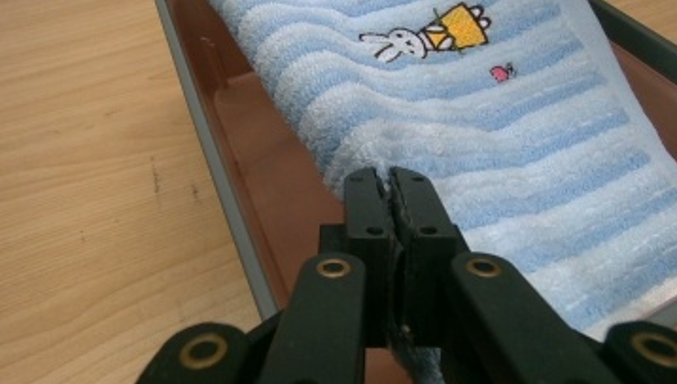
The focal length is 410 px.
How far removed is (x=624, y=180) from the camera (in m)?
0.162

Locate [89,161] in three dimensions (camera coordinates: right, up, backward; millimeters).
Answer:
(-156, 19, -256)

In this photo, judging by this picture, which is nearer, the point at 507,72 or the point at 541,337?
the point at 541,337

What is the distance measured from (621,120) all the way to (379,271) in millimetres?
148

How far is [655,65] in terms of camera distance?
0.174m

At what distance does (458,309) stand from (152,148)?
0.241 m

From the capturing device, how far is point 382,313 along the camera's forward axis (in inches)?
3.25

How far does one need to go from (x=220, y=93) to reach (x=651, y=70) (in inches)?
9.58

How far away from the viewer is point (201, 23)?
252 millimetres

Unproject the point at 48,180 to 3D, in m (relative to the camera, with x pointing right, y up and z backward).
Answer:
(-0.177, 0.007, -0.249)

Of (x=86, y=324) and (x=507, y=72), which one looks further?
(x=86, y=324)

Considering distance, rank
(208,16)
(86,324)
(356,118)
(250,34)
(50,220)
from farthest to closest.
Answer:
(208,16), (50,220), (86,324), (250,34), (356,118)

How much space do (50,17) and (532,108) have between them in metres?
0.397

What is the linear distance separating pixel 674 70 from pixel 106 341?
10.91 inches

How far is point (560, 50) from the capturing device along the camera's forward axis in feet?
0.583

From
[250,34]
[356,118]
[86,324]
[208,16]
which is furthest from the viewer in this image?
[208,16]

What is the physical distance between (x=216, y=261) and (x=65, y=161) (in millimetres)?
129

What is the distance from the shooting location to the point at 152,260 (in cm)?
21.6

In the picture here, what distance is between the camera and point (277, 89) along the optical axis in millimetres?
143

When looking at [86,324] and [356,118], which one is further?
[86,324]

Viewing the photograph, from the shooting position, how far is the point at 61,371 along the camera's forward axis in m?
0.186

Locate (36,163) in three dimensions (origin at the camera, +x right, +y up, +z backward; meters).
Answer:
(-0.190, 0.018, -0.257)

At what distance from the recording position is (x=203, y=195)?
9.39 inches
